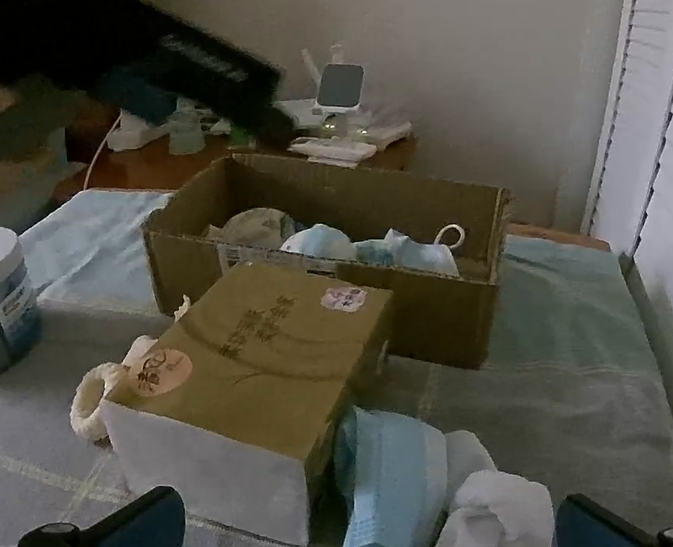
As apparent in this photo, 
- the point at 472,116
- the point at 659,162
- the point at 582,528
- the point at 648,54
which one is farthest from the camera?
the point at 472,116

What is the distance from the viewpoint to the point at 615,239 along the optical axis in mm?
742

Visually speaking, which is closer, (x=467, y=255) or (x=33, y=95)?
(x=33, y=95)

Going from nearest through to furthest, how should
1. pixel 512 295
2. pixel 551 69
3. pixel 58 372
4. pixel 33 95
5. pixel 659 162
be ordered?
1. pixel 33 95
2. pixel 58 372
3. pixel 512 295
4. pixel 659 162
5. pixel 551 69

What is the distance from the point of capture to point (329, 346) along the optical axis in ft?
0.855

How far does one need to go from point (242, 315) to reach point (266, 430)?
0.078 metres

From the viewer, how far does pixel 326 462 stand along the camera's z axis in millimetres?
229

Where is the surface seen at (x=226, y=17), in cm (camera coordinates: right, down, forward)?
(-21.2, -49.4, 102.0)

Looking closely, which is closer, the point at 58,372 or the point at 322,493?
the point at 322,493

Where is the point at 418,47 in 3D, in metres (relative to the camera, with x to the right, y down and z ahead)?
(0.138, -0.405, 0.966)

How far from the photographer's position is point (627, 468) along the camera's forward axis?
259mm

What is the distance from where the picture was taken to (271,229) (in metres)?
0.410

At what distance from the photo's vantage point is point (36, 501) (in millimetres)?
247

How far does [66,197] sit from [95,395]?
599 millimetres

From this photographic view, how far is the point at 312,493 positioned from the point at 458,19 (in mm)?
914

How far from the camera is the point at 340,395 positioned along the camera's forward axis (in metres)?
0.236

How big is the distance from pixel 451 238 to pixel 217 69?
10.02 inches

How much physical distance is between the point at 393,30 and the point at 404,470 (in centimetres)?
91.1

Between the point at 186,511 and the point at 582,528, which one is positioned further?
the point at 186,511

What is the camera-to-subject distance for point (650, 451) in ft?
0.882

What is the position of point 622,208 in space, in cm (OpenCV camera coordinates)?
(38.6, -10.0, 72.3)

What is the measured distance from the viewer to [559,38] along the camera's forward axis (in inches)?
34.99

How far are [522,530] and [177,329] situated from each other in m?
0.178
